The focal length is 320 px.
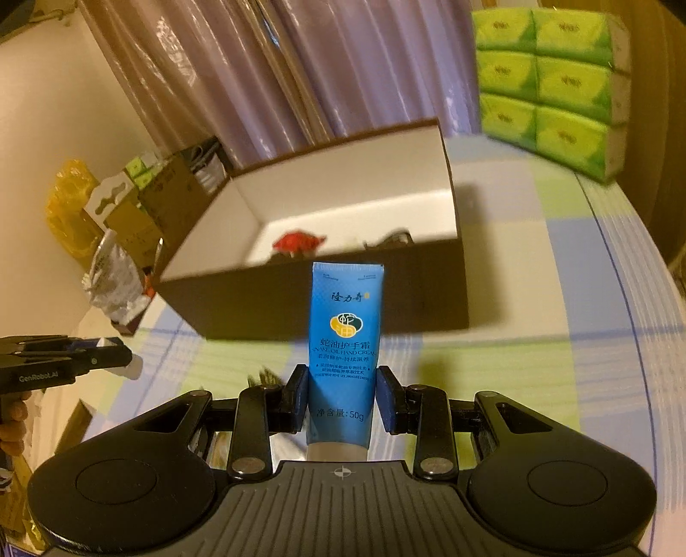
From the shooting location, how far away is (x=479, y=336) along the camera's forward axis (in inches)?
11.13

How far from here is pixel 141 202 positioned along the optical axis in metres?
1.003

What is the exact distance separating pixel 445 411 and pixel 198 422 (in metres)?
0.066

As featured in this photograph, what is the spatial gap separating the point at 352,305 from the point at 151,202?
124.4cm

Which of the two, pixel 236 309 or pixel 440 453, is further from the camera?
pixel 236 309

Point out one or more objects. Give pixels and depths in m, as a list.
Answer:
- blue plastic hand-cream tube [344,343]: 0.131 m
- green tissue packs [553,86]: 0.316 m

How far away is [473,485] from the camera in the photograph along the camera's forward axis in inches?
1.95

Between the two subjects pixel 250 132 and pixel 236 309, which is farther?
pixel 250 132

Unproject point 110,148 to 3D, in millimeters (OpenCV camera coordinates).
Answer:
(-1344, -864, 1353)

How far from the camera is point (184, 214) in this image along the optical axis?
1243 mm

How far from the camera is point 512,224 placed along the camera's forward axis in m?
0.356

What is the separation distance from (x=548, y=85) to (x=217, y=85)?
5.085ft

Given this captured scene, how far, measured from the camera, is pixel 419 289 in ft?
0.838

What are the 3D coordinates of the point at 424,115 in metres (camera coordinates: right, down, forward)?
(0.370, -0.820, 1.247)

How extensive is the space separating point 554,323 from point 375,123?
1404 millimetres

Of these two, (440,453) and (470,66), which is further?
(470,66)

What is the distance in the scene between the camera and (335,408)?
0.421 ft

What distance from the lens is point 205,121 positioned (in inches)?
58.15
